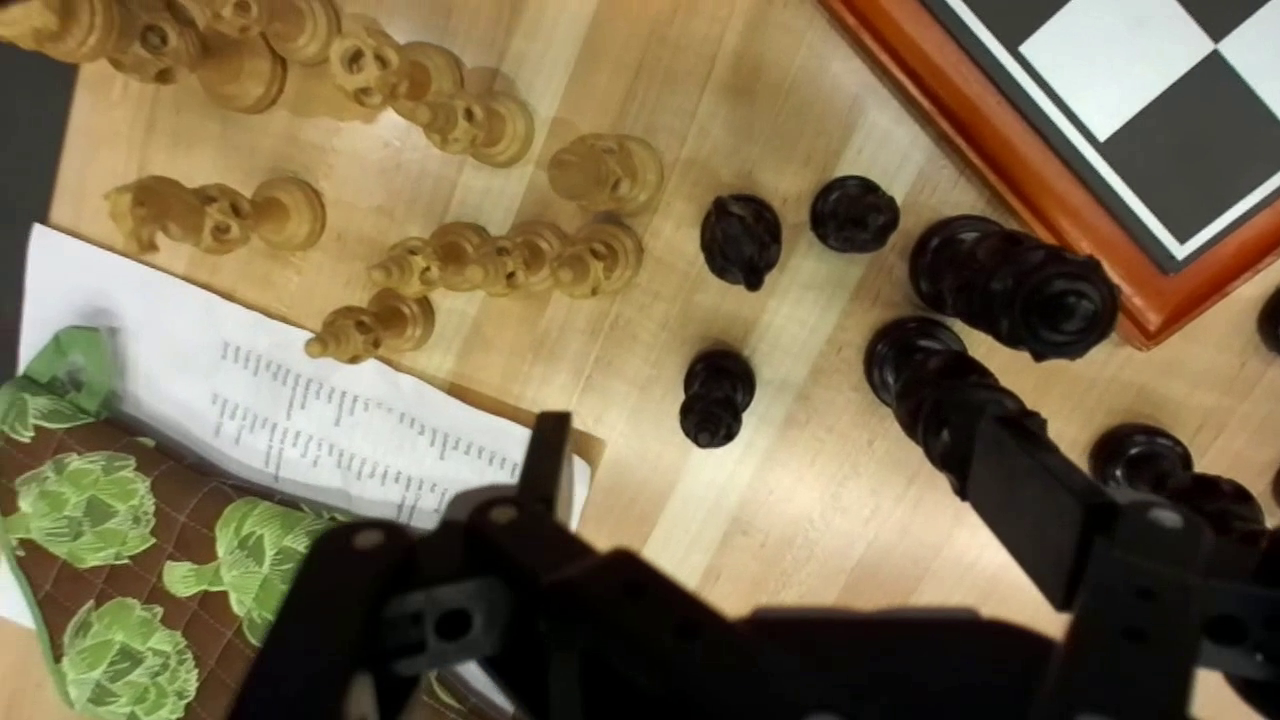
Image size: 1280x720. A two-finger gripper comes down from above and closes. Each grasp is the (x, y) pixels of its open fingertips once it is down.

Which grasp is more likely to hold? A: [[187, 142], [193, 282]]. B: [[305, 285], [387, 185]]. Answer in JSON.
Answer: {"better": "A", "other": "misses"}

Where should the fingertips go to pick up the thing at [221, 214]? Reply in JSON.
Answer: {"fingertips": [[189, 153], [203, 273]]}

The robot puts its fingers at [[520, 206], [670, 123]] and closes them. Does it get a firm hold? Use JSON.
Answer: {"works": true}

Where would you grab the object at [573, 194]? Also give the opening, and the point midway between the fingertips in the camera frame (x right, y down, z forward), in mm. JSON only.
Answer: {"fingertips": [[539, 177], [655, 167]], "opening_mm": 37, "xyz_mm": [-14, -59, 229]}

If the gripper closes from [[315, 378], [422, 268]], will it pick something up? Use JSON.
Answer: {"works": false, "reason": "blocked"}

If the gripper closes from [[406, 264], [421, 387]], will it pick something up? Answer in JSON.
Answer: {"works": false, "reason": "misses"}

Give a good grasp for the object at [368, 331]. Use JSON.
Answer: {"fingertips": [[351, 270], [374, 390]]}

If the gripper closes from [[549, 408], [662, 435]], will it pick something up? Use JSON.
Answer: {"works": false, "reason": "misses"}

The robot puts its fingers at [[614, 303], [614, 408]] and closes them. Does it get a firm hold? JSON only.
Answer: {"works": false, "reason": "misses"}

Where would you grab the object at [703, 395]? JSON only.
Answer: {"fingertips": [[655, 394], [773, 426]]}

